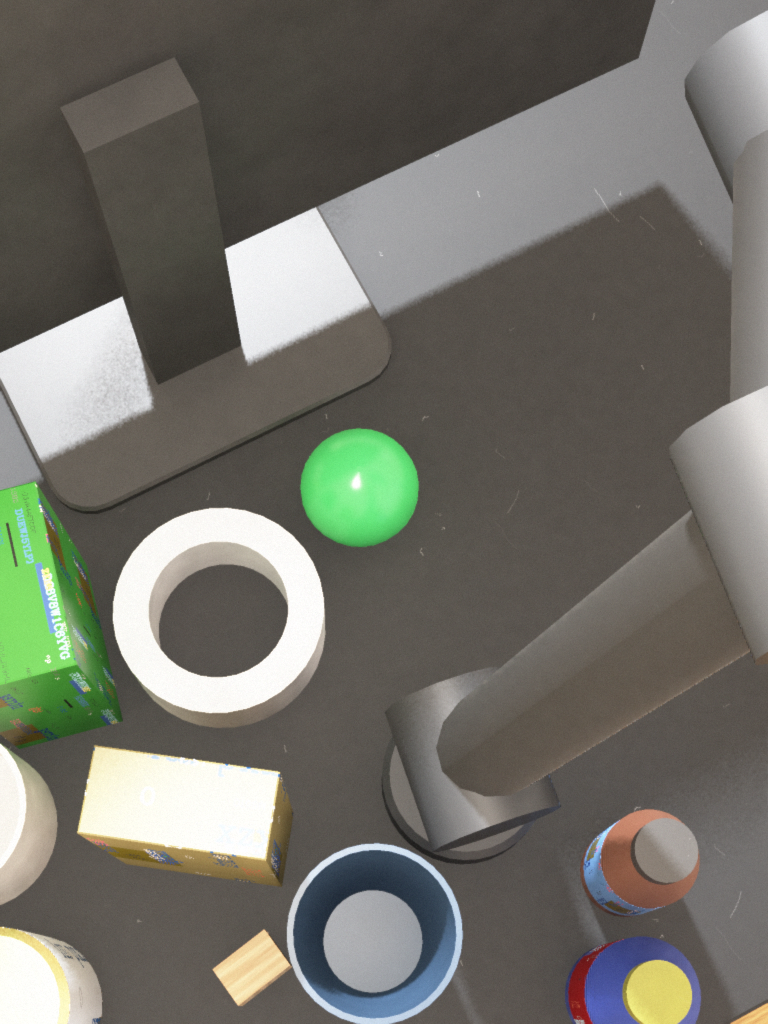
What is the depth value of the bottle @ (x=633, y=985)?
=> Roughly 74.0 centimeters.
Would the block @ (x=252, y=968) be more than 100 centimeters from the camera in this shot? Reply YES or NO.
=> NO.
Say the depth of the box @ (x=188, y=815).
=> Roughly 72.8 centimeters.
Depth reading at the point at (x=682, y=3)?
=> Roughly 104.7 centimeters.
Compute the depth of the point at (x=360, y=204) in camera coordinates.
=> Roughly 100.1 centimeters.
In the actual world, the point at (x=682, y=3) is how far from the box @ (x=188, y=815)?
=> Roughly 63.2 centimeters.
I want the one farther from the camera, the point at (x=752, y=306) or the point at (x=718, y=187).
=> The point at (x=718, y=187).
